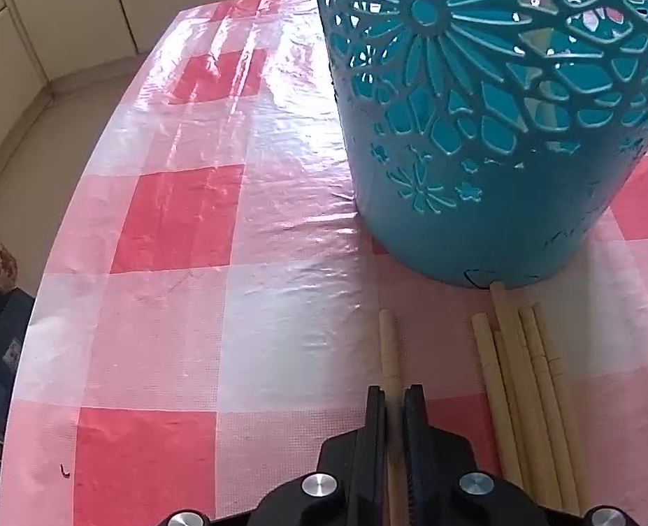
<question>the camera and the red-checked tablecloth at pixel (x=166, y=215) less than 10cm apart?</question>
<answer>No</answer>
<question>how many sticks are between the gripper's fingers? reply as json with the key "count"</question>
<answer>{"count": 1}</answer>
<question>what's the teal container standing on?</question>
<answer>the red and white tablecloth</answer>
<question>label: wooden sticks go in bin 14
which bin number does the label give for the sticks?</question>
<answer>bin 14</answer>
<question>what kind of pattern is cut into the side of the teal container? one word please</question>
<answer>floral</answer>
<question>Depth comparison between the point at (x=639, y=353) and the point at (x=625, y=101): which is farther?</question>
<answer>The point at (x=639, y=353)</answer>
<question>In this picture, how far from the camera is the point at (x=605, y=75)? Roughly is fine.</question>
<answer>7cm</answer>
